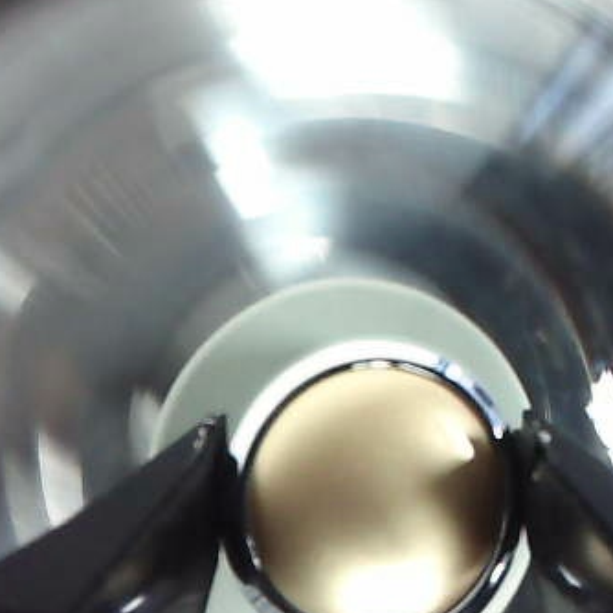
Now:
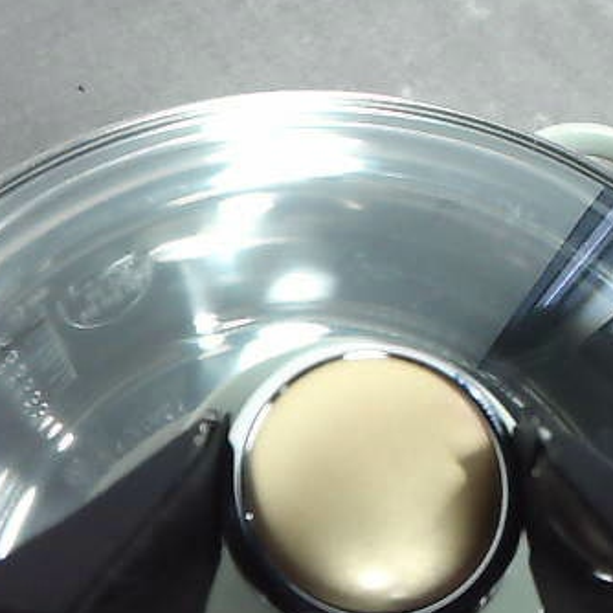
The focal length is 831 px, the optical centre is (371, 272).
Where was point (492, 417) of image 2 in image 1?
moved
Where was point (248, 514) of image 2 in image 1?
moved
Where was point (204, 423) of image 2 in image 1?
on the gripper
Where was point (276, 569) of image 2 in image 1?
moved
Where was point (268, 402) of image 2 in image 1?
moved
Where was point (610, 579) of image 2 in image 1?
on the gripper
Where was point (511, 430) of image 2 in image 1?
on the gripper
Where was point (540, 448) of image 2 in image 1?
on the gripper
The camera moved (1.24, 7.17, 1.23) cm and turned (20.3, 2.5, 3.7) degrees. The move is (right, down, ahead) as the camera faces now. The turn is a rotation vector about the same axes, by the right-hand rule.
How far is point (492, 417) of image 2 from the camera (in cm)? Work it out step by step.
Match in image 1: it moved, so can't triangulate
Estimated depth ≈ 12.2 cm
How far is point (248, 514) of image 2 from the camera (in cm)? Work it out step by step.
Match in image 1: it moved, so can't triangulate
Estimated depth ≈ 11.4 cm
